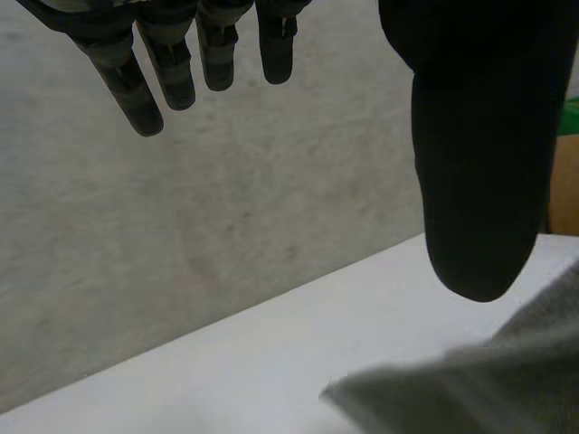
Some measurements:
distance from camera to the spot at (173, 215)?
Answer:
That's 58.9cm.
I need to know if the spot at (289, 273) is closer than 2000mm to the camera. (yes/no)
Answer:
yes
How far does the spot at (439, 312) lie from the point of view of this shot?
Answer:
It's 54.5cm away.
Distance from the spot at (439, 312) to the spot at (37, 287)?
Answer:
Best guess: 59.2cm.
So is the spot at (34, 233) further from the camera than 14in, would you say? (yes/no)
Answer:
yes
